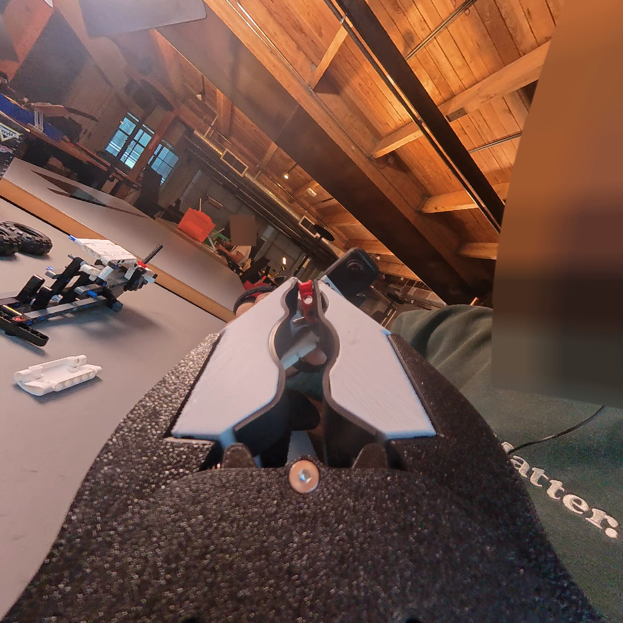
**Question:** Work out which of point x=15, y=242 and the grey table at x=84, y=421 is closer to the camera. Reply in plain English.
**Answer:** Checking point x=15, y=242 against the grey table at x=84, y=421, the one with less depth is the grey table at x=84, y=421.

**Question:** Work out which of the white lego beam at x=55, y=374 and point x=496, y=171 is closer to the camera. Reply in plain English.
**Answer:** Checking the white lego beam at x=55, y=374 against point x=496, y=171, the one with less depth is the white lego beam at x=55, y=374.

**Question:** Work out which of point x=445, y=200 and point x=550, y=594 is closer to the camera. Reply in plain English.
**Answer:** Checking point x=445, y=200 against point x=550, y=594, the one with less depth is point x=550, y=594.

